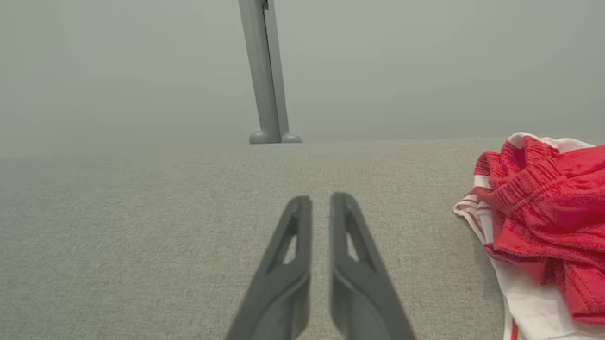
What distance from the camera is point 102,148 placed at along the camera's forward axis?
0.910m

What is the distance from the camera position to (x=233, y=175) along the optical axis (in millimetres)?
444

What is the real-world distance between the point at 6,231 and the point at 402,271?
1.148 feet

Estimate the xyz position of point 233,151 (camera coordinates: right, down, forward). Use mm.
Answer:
(-82, -22, 505)

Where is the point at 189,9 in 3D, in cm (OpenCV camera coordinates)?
(-19.9, -28.2, 74.0)

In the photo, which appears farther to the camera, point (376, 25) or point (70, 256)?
point (376, 25)

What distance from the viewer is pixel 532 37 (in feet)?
2.218

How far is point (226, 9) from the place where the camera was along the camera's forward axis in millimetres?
733

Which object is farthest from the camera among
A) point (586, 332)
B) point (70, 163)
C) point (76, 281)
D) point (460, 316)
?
point (70, 163)

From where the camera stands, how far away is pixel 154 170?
18.51 inches

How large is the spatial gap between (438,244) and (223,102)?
0.597 m

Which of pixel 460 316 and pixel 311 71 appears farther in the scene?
pixel 311 71

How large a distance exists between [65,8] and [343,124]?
54.6 centimetres

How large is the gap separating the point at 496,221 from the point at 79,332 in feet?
0.947

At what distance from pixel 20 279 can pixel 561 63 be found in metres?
0.787

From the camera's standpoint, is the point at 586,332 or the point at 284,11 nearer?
the point at 586,332

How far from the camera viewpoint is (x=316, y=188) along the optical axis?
1.326 feet

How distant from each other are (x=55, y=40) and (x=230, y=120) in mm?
354

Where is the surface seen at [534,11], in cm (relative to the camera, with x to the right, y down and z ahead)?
(36.7, -25.2, 65.6)

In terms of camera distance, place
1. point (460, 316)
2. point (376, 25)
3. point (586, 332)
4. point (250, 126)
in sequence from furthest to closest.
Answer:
point (250, 126) → point (376, 25) → point (460, 316) → point (586, 332)

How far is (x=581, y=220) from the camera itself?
235 millimetres

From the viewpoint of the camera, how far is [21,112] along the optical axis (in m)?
0.889

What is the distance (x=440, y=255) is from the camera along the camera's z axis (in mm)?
308
